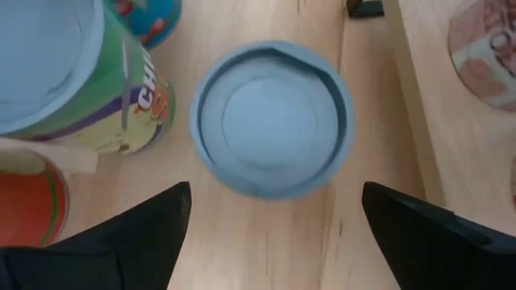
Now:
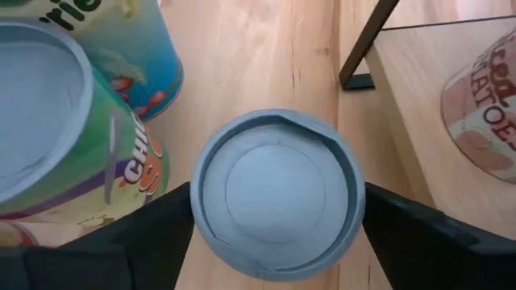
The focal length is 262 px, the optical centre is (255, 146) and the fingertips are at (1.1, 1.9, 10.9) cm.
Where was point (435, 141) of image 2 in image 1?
[438, 71]
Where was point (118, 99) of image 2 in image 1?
[125, 24]
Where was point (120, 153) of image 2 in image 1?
[133, 79]
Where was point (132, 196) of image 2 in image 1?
[145, 123]
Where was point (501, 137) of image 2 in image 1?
[503, 64]
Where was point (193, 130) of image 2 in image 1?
[197, 60]
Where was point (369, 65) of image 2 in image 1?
out of view
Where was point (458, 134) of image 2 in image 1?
[461, 62]
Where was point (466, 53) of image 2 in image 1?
out of view
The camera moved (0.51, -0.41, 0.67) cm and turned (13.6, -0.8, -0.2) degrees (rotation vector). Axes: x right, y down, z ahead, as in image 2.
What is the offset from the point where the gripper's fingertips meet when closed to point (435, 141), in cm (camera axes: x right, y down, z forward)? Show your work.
In image 1: (438, 71)
Lens distortion: small
Without the rotation = (438, 71) rotated by (-13.6, 0.8, 0.2) degrees = (437, 135)
Parallax in y = 135 - 141 = -6 px, too small to triangulate
Estimated depth ≈ 12.0 cm
Right of the camera ≈ 8.4 cm
Down from the camera ≈ -0.2 cm
From the fingertips = (right, down, depth) - fingertips = (8.4, -0.2, 12.0) - (1.1, 1.9, 10.9) = (7.3, -2.1, 1.1) cm
Would the fingertips close on that exact spot? no
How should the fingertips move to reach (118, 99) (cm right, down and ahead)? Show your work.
In image 1: (125, 24)
Lens distortion: small
Without the rotation = (125, 24) rotated by (-13.6, 0.8, 0.2) degrees = (139, 93)
Parallax in x = 139 - 118 = 21 px
Pixels from centre = 139 - 255 = -116 px
Depth = (focal length × move right - pixels from centre × move ahead) / parallax = (262 × 0.51 - (-116) × 0.67) / 21 = (133.62 - (-77.72)) / 21 = 211.34 / 21 = 10.1 cm
Right of the camera = (x - centre x) × depth / focal length = (118 - 255) × 10.1 / 262 = -5.3 cm
Down from the camera = (y - centre y) × depth / focal length = (99 - 146) × 10.1 / 262 = -1.8 cm
From the fingertips = (right, down, depth) - fingertips = (-5.3, -1.8, 10.1) - (1.1, 1.9, 10.9) = (-6.4, -3.7, -0.8) cm
Would the fingertips close on that exact spot? no
